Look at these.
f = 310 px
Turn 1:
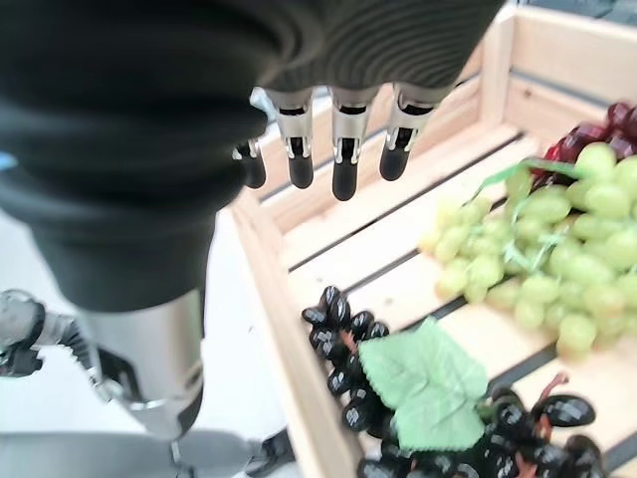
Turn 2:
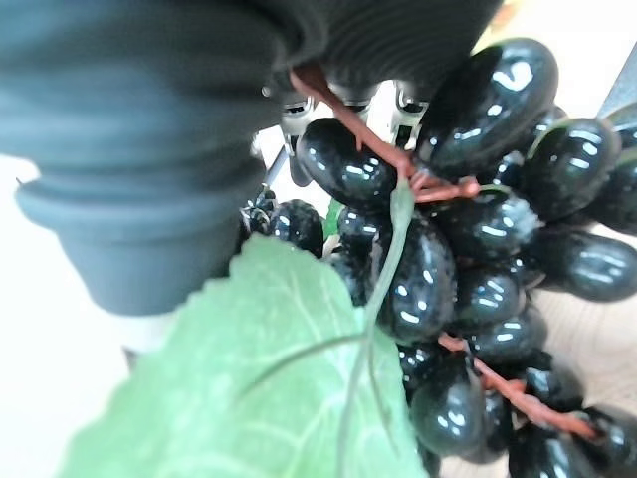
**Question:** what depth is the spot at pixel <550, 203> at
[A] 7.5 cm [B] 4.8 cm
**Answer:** [A]

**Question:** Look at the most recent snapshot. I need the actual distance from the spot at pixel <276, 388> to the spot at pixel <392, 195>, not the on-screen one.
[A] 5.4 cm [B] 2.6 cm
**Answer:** [A]

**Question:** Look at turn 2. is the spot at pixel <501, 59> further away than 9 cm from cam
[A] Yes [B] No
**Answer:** [B]

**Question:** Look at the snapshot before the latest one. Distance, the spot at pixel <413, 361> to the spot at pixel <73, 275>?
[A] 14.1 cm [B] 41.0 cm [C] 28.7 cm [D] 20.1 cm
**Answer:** [D]

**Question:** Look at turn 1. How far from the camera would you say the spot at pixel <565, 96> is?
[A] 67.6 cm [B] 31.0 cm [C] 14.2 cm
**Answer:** [B]

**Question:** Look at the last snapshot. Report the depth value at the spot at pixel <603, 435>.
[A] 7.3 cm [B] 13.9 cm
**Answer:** [A]

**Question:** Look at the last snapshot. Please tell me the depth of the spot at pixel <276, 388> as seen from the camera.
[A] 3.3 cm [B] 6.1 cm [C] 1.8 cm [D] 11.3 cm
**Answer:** [B]

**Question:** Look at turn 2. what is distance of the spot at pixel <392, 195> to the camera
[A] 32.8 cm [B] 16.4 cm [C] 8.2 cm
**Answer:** [C]

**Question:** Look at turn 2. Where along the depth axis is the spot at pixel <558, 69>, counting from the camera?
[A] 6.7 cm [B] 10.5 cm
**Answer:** [A]

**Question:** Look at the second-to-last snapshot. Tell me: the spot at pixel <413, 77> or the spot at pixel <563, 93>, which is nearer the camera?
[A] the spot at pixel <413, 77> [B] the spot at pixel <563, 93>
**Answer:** [A]

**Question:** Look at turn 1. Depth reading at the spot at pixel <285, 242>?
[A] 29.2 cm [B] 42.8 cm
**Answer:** [B]

